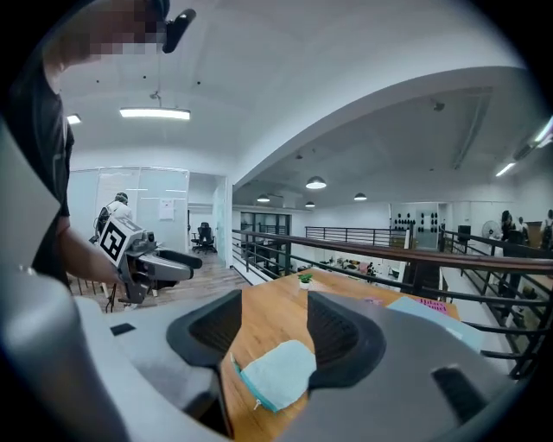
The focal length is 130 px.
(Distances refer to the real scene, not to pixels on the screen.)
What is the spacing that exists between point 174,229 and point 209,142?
2149 mm

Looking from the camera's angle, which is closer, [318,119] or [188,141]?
[318,119]

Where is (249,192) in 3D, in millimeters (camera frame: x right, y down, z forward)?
(-1186, -1471, 5606)

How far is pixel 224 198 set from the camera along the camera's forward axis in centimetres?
304.3

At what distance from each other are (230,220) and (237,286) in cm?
154.8

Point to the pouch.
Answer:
(276, 373)

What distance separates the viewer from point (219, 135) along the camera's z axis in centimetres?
270.2

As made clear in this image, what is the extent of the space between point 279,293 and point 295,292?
0.299 feet

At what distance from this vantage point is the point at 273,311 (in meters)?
0.516

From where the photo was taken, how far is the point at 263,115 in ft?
6.250

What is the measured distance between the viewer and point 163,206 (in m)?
2.231

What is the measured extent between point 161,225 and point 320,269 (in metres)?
3.030

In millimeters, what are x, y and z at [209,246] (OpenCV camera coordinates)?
(-2634, 800, 4824)

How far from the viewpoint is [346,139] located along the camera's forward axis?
273.7 centimetres

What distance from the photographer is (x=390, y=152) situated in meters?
2.797

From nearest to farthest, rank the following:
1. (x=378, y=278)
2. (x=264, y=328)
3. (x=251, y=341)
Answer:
(x=251, y=341)
(x=264, y=328)
(x=378, y=278)

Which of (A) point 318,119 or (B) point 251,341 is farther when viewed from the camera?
(A) point 318,119

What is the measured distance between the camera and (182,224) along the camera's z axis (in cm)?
247.4
